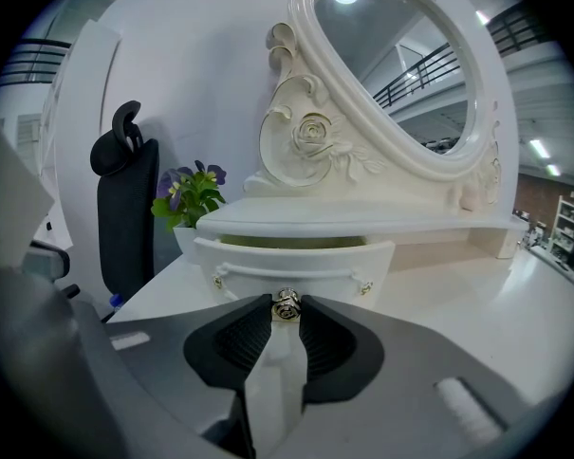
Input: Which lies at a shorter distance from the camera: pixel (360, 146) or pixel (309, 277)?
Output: pixel (309, 277)
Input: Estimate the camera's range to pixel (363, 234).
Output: 11.0 cm
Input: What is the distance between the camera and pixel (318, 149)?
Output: 18.7 cm
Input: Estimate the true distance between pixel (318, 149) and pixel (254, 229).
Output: 15.3 cm
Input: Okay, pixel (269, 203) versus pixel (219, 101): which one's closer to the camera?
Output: pixel (269, 203)
